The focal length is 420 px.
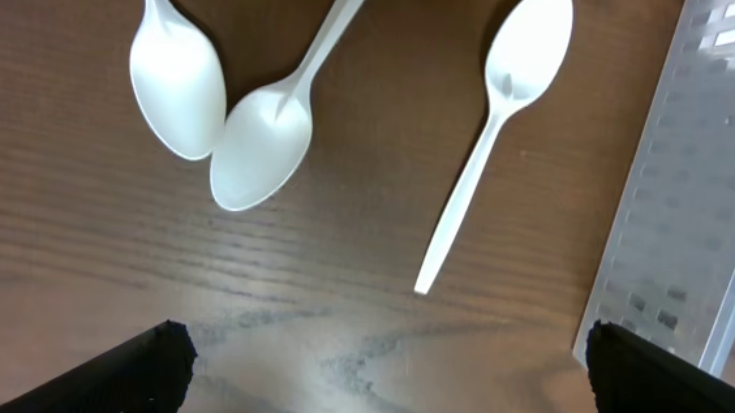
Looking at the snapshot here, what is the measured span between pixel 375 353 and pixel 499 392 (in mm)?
84

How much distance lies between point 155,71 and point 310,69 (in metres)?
0.07

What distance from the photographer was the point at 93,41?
7.25 inches

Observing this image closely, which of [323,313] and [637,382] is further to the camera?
[323,313]

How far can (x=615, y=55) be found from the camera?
22.2 centimetres

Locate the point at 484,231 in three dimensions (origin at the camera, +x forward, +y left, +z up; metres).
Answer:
(0.232, -0.065, -0.014)

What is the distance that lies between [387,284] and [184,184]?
4.48 inches

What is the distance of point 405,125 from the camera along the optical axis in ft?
0.70

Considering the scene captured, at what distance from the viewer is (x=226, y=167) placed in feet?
0.63

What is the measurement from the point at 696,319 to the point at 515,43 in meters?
0.15

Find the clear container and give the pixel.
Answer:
(708, 184)

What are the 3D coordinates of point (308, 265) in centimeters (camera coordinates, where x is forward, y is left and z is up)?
(22.0, 3.0, -3.0)

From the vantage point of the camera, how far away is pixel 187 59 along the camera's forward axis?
182 mm

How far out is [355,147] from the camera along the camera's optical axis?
0.694ft

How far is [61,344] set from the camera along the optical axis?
0.688ft

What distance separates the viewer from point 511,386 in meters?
0.26

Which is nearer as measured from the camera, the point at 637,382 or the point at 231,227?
the point at 637,382

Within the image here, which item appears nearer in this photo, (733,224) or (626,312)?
(733,224)
